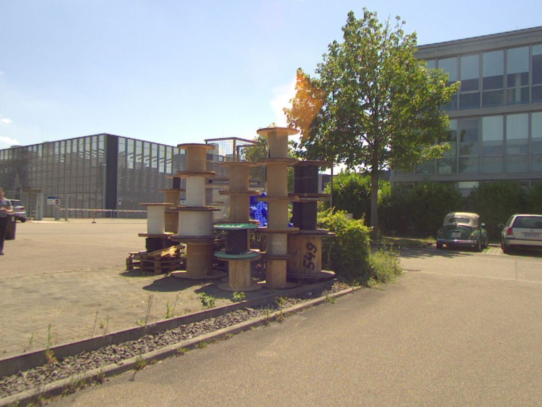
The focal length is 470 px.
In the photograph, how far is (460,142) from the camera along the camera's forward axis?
28.1 metres

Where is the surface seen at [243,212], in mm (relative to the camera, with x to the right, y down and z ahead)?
(-549, 173, 8948)

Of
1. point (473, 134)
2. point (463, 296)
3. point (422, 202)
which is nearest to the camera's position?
point (463, 296)

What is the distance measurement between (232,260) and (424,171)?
2320cm

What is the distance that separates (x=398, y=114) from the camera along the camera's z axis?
79.0 feet

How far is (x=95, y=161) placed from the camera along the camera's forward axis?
50371 millimetres

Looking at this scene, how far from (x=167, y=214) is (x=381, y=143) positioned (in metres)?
13.2

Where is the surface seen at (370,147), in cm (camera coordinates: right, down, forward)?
(440, -239, 2136)

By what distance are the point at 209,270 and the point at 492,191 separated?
1946 centimetres

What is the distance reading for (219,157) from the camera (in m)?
10.0

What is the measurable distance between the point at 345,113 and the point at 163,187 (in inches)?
406

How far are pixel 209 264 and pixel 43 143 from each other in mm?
54984

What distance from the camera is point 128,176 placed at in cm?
5248

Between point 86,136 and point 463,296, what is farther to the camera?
point 86,136

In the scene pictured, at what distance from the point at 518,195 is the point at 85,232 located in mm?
20847

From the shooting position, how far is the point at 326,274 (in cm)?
903

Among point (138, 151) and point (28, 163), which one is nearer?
point (138, 151)

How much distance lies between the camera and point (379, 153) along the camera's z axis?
20.3 metres

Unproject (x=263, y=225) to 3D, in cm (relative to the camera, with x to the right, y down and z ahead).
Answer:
(-16, 40, 880)

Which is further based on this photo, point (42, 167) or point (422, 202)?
point (42, 167)

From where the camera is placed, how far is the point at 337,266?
35.3ft

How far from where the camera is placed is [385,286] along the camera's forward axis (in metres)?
9.33

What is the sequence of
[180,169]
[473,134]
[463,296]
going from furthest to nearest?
[473,134] → [180,169] → [463,296]
